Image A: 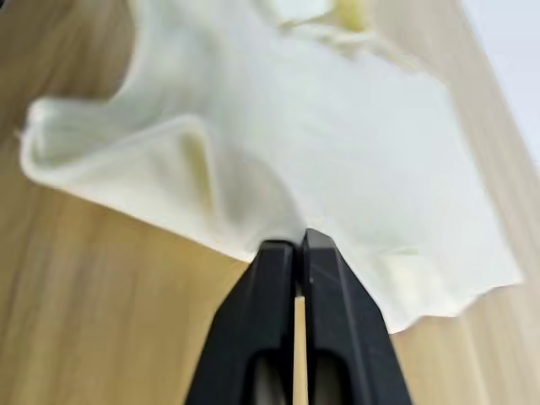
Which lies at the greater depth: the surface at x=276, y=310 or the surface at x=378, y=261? surface at x=378, y=261
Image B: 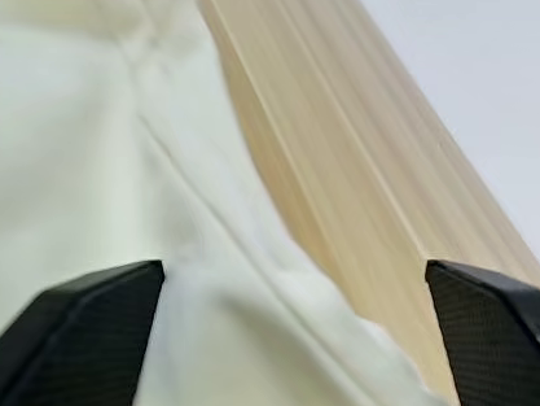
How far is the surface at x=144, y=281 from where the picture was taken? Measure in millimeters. 88
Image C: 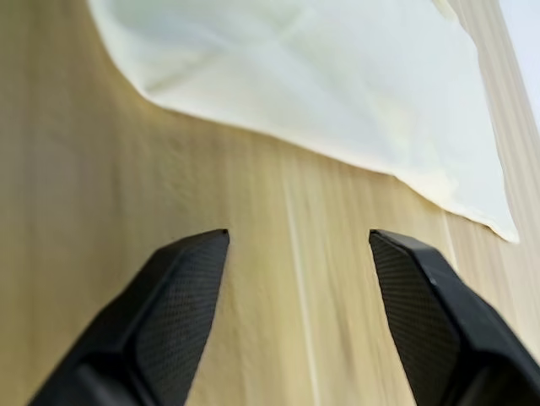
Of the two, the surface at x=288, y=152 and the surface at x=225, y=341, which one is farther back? surface at x=288, y=152
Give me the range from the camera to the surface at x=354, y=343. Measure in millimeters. 149
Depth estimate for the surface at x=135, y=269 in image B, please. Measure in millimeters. 87
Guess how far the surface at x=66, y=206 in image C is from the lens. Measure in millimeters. 87
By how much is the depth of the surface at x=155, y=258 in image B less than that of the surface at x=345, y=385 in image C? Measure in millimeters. 41
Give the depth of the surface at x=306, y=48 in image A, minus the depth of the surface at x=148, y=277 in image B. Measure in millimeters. 167
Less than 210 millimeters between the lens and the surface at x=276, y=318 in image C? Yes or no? Yes
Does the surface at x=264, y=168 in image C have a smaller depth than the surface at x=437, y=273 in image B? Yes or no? No
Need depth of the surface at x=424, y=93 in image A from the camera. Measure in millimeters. 361
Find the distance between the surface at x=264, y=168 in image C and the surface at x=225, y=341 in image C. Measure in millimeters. 85
